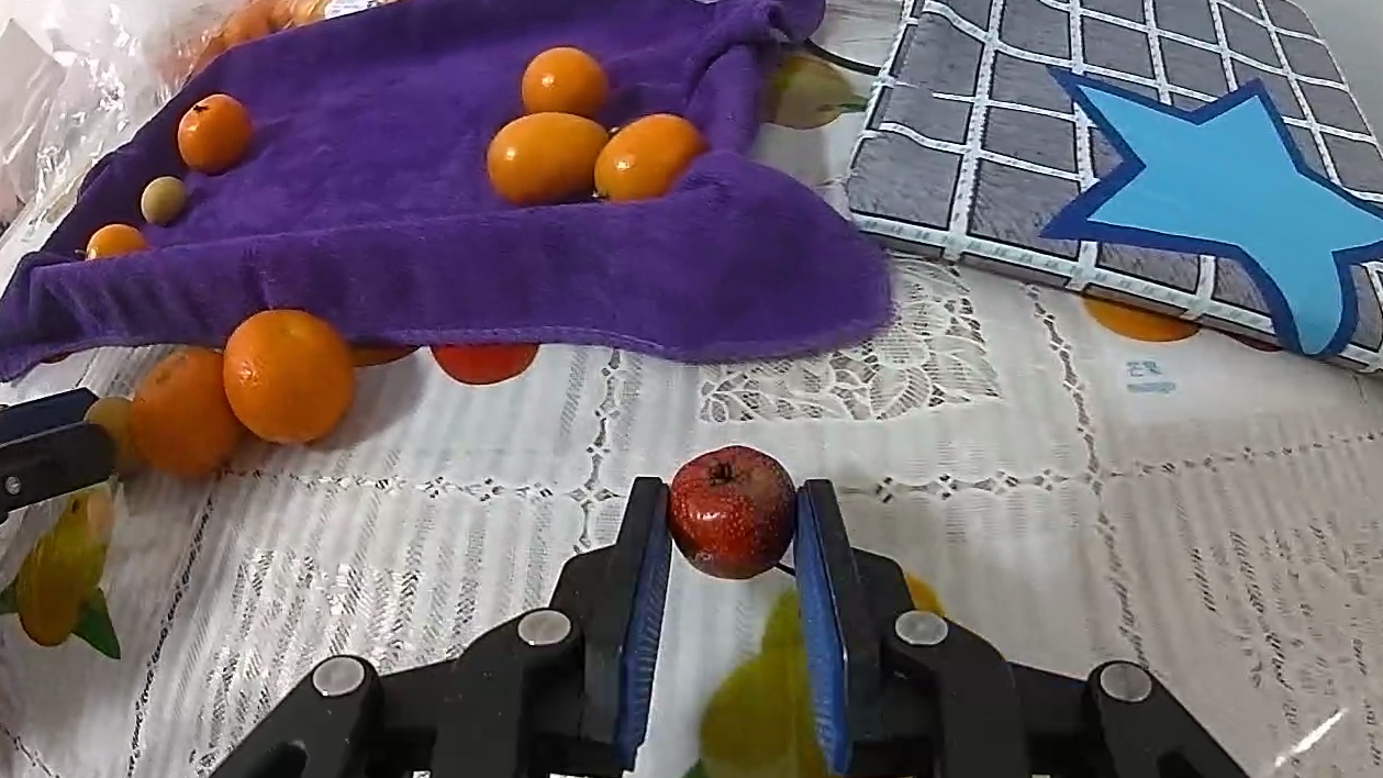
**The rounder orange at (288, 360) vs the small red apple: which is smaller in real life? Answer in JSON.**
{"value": "small red apple"}

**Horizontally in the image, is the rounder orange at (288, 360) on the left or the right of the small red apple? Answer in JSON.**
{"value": "left"}

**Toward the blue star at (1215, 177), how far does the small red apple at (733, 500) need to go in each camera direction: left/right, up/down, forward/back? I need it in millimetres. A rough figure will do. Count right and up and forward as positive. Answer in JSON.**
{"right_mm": 173, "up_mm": 81, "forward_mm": 88}

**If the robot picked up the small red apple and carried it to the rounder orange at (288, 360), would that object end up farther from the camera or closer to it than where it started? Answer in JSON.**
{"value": "farther"}

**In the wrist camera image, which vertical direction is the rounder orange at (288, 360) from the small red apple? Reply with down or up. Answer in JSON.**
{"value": "up"}

